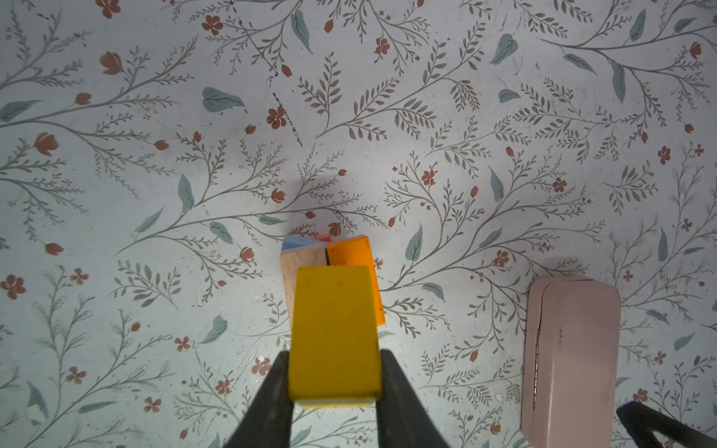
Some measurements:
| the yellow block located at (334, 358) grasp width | 1.1 inches |
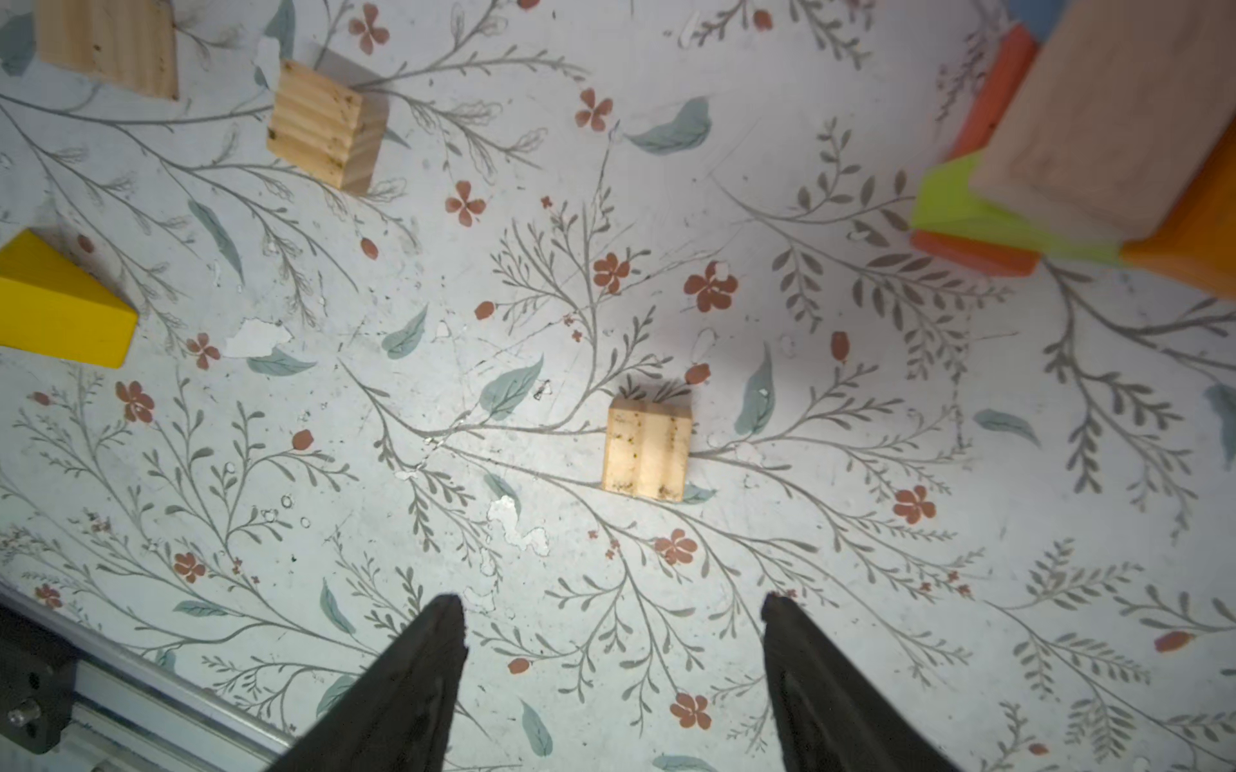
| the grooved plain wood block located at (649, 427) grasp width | 1.1 inches |
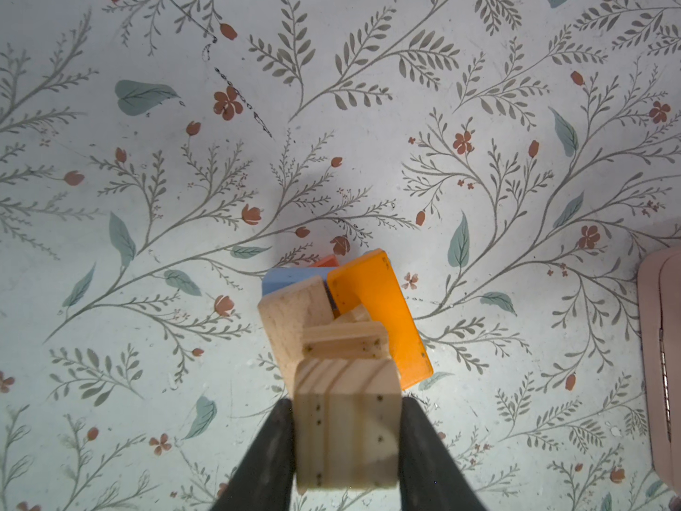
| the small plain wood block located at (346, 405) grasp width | 1.1 inches |
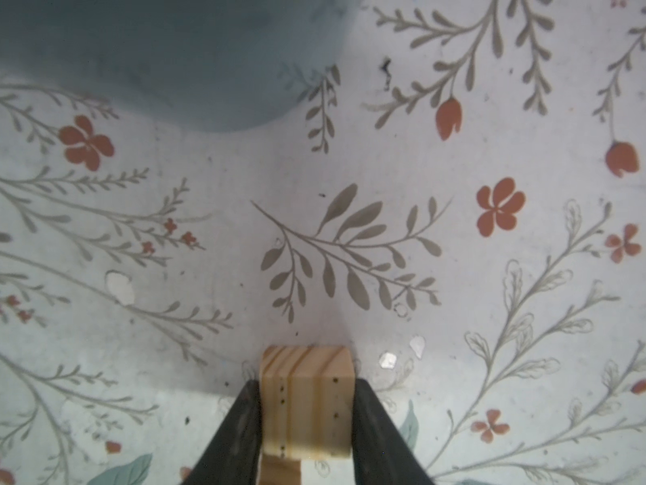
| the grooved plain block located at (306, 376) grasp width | 1.1 inches |
